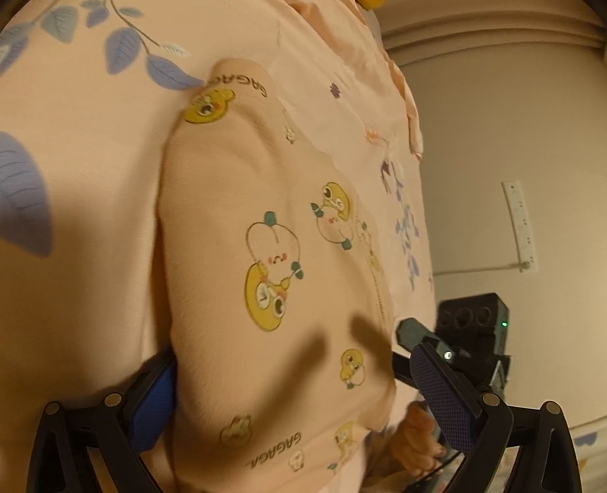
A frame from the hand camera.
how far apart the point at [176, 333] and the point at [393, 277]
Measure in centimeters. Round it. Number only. 29
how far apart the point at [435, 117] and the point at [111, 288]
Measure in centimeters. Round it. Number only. 142
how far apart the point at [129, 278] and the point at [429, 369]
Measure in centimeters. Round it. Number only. 11
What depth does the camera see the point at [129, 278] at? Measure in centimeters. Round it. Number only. 7
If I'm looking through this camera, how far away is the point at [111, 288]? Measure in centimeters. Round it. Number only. 6
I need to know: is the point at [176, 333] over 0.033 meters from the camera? yes
